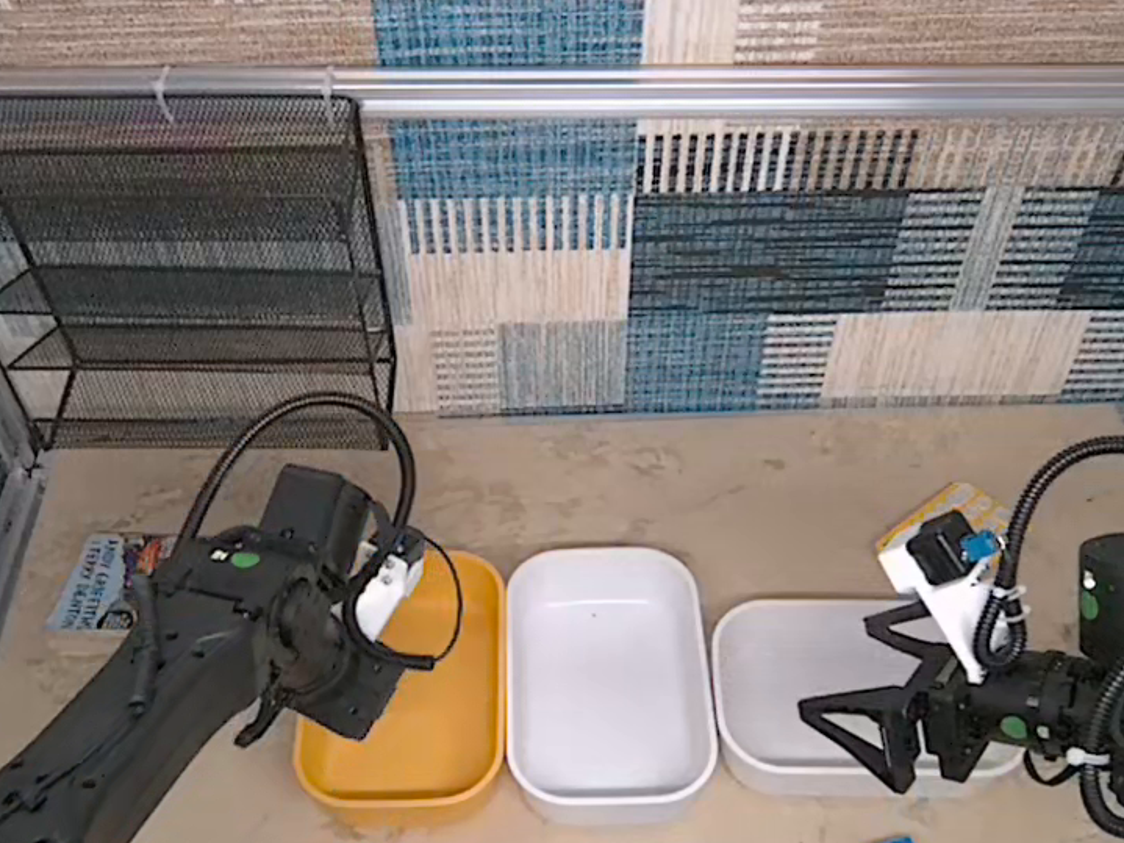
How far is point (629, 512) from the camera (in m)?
1.169
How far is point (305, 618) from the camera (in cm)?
65.0
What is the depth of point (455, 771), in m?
0.966
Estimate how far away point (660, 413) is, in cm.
128.0
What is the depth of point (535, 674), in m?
1.039
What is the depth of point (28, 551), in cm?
114.9
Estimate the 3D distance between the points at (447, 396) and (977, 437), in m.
0.561
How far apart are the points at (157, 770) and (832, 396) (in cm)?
91.5
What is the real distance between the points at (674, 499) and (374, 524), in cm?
48.3
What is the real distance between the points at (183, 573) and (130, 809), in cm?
14.3
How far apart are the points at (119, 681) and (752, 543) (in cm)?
69.1
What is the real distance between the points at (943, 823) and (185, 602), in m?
0.635
